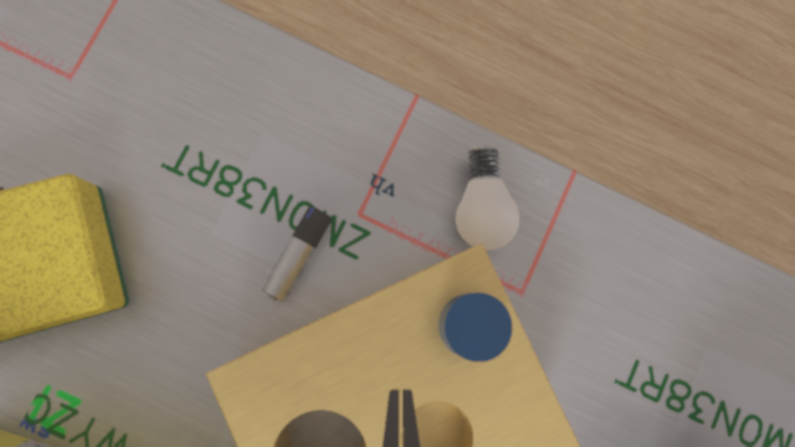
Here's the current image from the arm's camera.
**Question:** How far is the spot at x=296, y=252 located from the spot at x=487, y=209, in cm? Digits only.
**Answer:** 10

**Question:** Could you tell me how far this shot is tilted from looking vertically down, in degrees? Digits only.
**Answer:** 8

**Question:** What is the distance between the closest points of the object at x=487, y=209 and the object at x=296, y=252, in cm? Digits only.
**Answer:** 6

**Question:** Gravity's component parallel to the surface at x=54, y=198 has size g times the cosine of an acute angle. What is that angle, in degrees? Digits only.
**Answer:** 90

